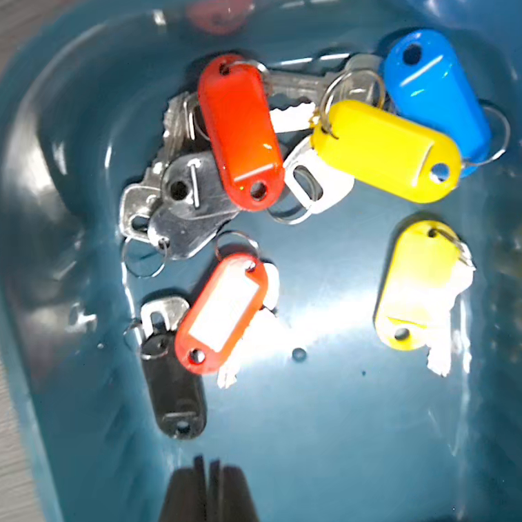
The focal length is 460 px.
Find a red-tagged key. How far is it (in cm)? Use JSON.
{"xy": [234, 97], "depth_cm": 14.0}
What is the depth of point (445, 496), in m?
0.196
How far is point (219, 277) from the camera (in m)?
0.166
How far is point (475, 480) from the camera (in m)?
0.189
